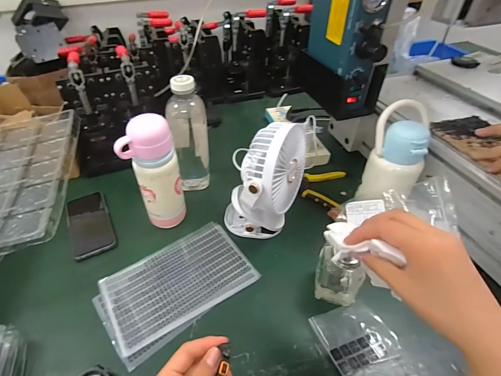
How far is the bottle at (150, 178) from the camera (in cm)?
49.8
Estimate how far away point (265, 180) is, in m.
0.445
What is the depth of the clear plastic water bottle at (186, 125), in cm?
57.8
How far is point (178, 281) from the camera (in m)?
0.472
